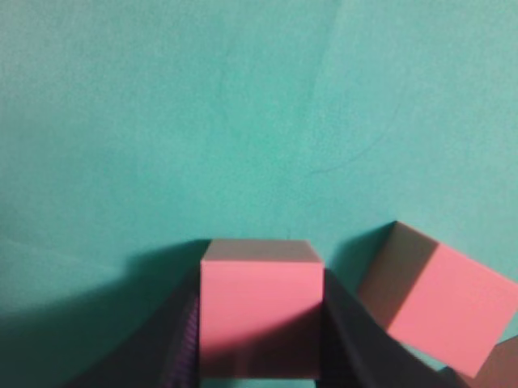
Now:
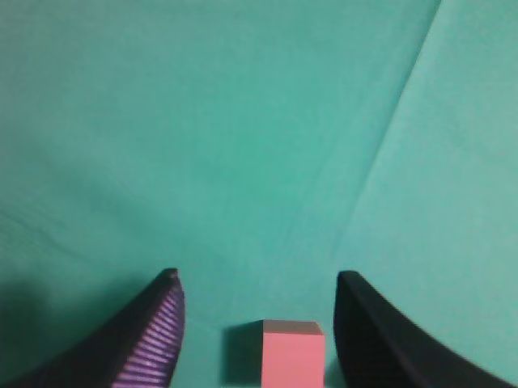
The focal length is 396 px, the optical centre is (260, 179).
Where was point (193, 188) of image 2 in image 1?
[30, 22]
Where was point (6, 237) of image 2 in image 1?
out of view
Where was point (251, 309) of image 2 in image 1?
[178, 226]
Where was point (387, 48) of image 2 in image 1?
out of view
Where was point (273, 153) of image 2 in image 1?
out of view
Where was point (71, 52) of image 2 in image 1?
out of view
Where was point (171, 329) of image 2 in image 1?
on the gripper
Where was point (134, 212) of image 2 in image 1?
out of view
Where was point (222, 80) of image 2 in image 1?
out of view
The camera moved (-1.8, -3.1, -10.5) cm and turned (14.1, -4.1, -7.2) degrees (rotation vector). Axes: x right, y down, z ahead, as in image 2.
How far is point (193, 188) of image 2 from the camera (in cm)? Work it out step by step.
In image 1: (30, 22)
Lens distortion: small
Without the rotation = (30, 22) rotated by (-14.1, 4.1, 7.2) degrees = (94, 107)
Disparity in x = 94 − 193 = -99 px
Pixels from centre = 94 − 260 = -166 px
Depth = (focal length × move right − pixels from centre × move ahead) ÷ disparity = (396 × (-1.8) − (-166) × (-10.5)) ÷ (-99) = (-712.8 − 1743) ÷ (-99) = -2455.8 ÷ (-99) = 24.8 cm
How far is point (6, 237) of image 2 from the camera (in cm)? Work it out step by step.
In image 1: out of view, so can't triangulate
Depth ≈ 24.7 cm
